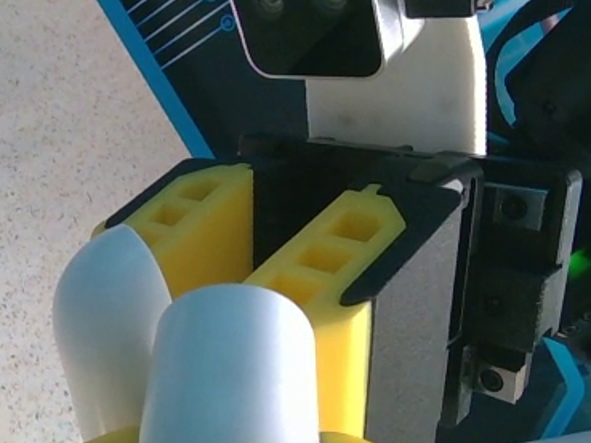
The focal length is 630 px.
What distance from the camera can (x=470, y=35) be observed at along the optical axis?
0.154 meters

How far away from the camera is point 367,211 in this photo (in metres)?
0.131

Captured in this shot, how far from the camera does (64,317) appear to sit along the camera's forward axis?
0.104 m

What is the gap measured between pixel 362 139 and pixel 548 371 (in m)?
0.644

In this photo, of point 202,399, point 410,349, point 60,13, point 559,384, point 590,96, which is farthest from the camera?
point 559,384

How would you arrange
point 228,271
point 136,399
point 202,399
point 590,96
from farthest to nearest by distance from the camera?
point 590,96 > point 228,271 > point 136,399 > point 202,399

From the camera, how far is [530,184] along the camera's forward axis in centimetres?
15.3

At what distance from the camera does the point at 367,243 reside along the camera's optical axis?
0.121 m

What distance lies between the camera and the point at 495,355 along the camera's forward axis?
165mm

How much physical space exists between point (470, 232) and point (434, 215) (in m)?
0.028

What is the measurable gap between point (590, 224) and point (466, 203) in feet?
0.373

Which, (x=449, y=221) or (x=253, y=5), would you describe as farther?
(x=253, y=5)

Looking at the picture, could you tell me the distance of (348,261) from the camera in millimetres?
117

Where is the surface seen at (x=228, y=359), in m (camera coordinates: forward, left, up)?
(0.068, 0.007, -0.015)

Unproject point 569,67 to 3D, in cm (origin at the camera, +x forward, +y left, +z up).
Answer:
(19.7, -8.1, 4.6)

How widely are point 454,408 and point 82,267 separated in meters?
0.101

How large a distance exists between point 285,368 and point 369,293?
0.134ft

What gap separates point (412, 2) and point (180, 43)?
1.969 ft

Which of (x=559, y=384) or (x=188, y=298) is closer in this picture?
(x=188, y=298)

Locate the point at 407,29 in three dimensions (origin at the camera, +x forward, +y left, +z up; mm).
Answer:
(153, -26, 46)

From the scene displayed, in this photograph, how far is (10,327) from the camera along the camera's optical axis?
364 millimetres

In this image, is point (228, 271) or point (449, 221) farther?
point (228, 271)

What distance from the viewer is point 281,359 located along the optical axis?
0.071 metres
